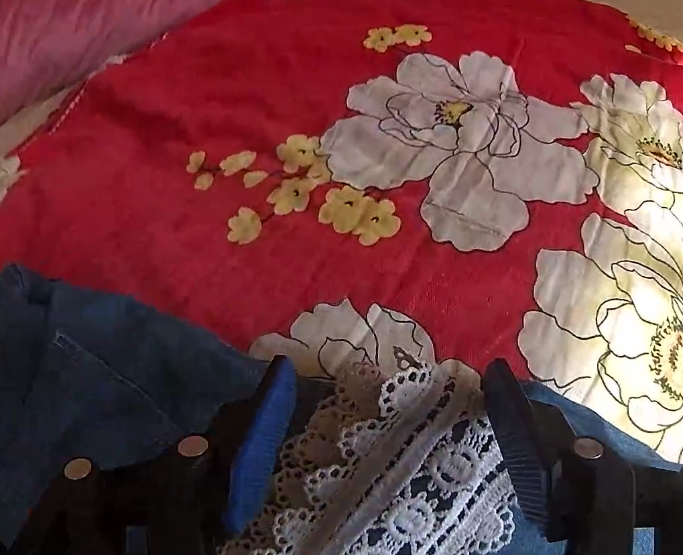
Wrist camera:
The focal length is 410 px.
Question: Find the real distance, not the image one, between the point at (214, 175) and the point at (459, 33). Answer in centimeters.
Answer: 20.6 cm

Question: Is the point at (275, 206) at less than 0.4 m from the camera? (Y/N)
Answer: Y

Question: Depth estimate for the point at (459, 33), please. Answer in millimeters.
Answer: 262 mm

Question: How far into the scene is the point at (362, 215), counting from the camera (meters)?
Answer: 0.206 m

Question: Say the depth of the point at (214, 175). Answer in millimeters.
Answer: 246 mm

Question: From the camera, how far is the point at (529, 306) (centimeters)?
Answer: 16.8 cm

